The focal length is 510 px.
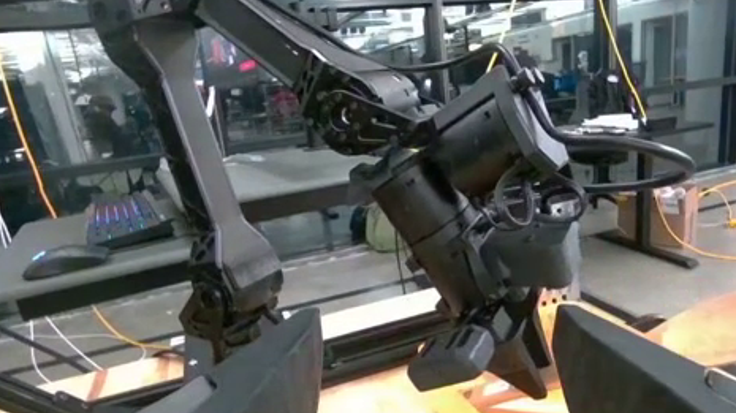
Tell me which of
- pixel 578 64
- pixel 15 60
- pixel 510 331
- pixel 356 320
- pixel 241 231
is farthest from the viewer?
pixel 578 64

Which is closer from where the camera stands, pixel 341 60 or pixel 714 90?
pixel 341 60

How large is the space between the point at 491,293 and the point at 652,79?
4204 millimetres

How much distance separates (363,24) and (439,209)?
3455 mm

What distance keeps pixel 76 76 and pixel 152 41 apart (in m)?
3.141

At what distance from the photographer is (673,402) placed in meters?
0.064

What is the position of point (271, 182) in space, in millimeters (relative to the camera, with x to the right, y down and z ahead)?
(-192, -47, 1049)

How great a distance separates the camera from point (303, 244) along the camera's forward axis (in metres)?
3.682

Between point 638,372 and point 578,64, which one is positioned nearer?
point 638,372

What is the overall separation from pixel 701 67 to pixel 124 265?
14.741ft

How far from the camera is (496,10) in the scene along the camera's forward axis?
368.4cm

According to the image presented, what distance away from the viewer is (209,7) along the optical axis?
0.432 meters

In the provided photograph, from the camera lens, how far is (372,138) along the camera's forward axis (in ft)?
1.195

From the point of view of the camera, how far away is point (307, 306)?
9.482ft

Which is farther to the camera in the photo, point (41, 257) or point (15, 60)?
point (15, 60)

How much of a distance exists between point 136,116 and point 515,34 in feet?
8.536

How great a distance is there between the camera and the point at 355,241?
375.8 centimetres

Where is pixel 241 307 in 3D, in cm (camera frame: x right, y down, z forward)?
(-12.1, 9.8, 49.5)

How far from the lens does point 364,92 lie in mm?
369

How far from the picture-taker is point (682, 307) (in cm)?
227.7

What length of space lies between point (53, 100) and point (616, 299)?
3341 millimetres

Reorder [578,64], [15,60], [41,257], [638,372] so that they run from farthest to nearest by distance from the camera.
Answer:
1. [578,64]
2. [15,60]
3. [41,257]
4. [638,372]

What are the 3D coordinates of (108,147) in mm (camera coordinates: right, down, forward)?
(-1583, -354, 3246)
